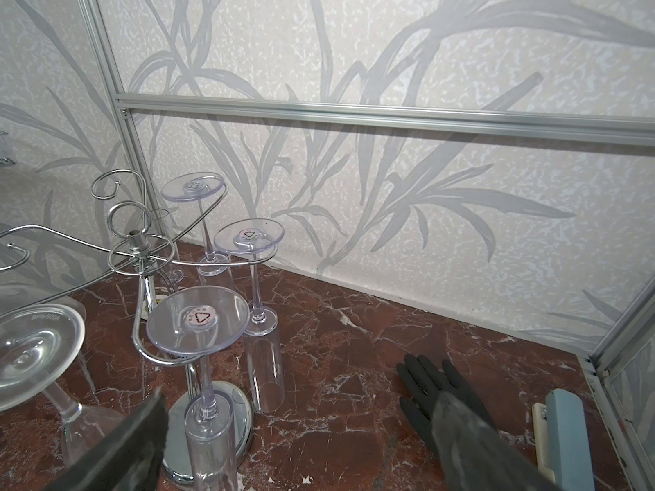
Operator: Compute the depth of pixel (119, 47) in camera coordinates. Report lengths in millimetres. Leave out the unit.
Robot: 649
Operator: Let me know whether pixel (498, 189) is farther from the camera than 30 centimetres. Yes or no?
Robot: yes
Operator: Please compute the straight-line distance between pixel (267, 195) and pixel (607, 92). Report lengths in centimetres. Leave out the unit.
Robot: 62.8
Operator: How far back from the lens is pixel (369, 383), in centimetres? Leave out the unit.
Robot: 51.1
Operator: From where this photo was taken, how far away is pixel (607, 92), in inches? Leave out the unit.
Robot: 17.5
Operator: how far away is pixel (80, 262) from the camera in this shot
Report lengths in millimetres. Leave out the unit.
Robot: 705
